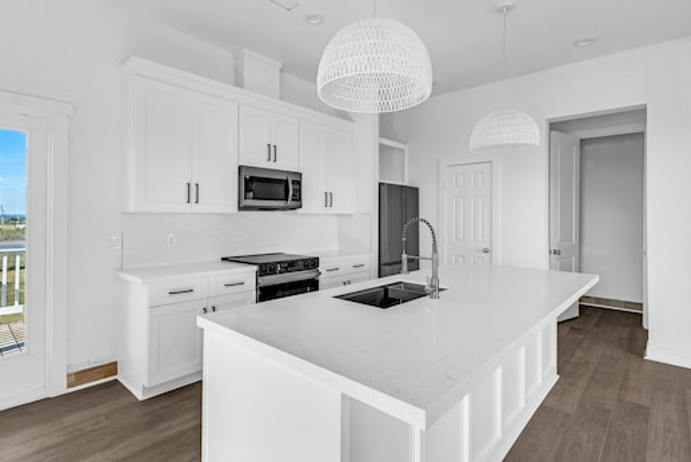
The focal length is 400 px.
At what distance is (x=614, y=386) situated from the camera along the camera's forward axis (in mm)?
3098

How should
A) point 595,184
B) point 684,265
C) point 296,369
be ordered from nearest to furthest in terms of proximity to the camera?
point 296,369
point 684,265
point 595,184

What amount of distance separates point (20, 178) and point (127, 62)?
1.11 m

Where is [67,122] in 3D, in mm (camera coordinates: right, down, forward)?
(-1987, -779, 2758)

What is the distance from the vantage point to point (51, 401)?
271cm

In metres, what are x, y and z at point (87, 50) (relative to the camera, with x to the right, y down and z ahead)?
(-1.91, -1.34, 2.85)

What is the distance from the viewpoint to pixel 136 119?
284 centimetres

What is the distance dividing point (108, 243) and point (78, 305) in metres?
0.48

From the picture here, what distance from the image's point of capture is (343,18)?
314 cm

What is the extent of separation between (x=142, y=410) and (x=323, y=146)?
289 centimetres

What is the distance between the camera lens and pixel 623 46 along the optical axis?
12.1 feet

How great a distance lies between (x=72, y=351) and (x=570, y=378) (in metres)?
3.77

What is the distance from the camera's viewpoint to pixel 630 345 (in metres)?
4.09

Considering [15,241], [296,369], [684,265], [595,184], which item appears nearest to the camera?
[296,369]

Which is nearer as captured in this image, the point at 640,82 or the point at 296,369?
the point at 296,369

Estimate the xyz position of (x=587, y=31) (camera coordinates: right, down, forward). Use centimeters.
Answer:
(209, -173, 341)

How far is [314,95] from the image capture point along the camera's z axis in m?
4.63

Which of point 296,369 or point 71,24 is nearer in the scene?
point 296,369

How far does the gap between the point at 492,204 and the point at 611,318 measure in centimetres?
217

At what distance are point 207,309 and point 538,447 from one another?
91.5 inches

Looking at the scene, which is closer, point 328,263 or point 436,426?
point 436,426

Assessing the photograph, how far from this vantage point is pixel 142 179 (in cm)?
289

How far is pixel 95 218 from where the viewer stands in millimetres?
2923
